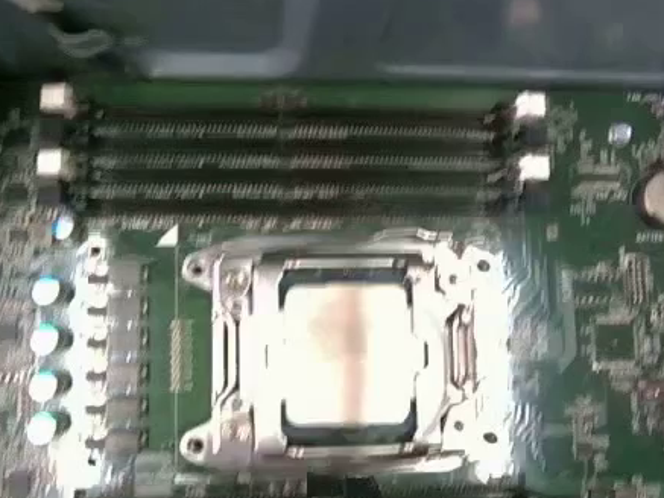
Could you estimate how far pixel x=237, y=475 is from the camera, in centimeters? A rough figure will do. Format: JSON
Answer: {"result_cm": 19}
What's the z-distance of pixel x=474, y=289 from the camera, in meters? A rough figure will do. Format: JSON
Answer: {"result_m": 0.20}
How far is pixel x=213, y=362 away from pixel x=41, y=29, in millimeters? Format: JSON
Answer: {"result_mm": 112}
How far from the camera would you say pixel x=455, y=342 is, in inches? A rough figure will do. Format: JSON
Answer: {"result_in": 8}
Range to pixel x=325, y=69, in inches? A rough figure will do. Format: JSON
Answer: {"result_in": 8}
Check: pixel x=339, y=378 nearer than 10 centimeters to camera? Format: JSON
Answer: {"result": false}
